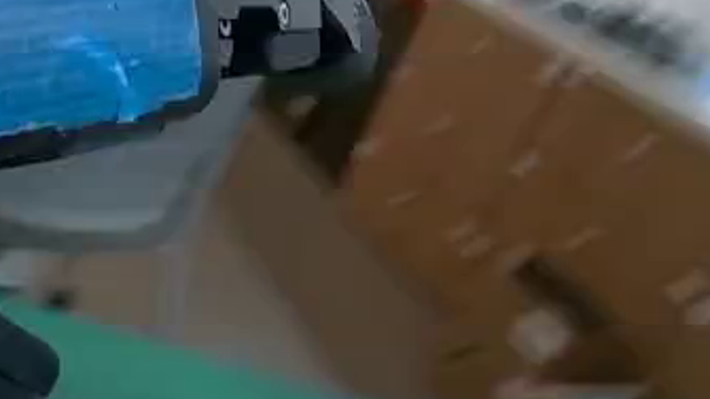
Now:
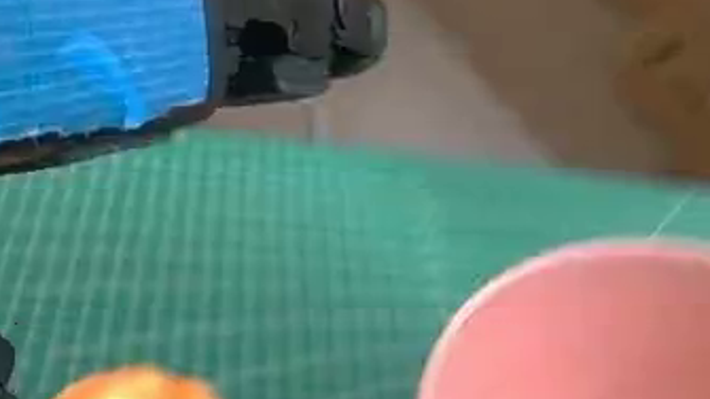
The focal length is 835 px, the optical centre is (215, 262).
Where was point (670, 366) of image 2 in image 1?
out of view
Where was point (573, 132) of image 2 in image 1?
out of view
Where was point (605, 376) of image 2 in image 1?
out of view
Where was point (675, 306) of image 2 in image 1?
out of view
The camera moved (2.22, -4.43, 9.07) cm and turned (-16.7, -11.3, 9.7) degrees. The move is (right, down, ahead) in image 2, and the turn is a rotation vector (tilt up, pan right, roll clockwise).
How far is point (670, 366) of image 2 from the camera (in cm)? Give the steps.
Match in image 1: out of view, so can't triangulate
Estimated depth ≈ 28.3 cm
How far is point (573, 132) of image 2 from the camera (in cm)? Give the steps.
Match in image 1: out of view, so can't triangulate
Estimated depth ≈ 161.9 cm
